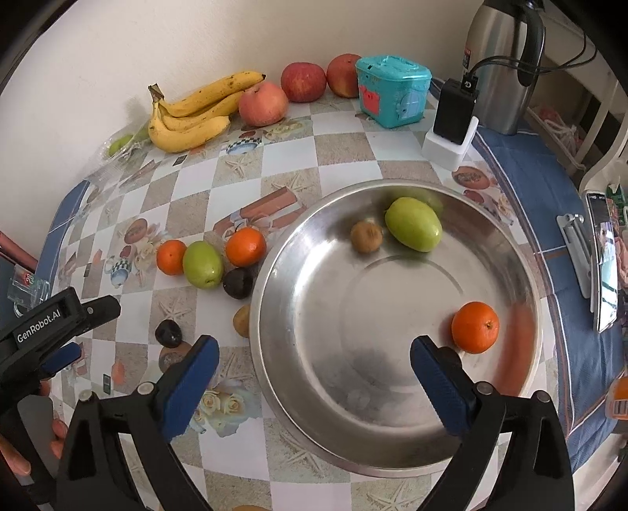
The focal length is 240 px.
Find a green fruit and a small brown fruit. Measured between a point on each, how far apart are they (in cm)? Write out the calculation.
Green fruit: at (412, 222), depth ≈ 17.3 cm
Small brown fruit: at (242, 320), depth ≈ 17.9 cm
Offset in the image plane ≈ 15.1 cm
Depth offset = 17.9 - 17.3 = 0.6 cm
Distance = √(offset in the image plane² + depth offset²) = √(15.1² + 0.6²) = 15.1 cm
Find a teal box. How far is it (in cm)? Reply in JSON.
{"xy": [392, 90], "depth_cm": 21.0}
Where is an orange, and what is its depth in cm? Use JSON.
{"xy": [475, 327], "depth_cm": 13.8}
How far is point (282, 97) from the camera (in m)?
0.269
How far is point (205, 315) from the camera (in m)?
0.207
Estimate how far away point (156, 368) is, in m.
0.191
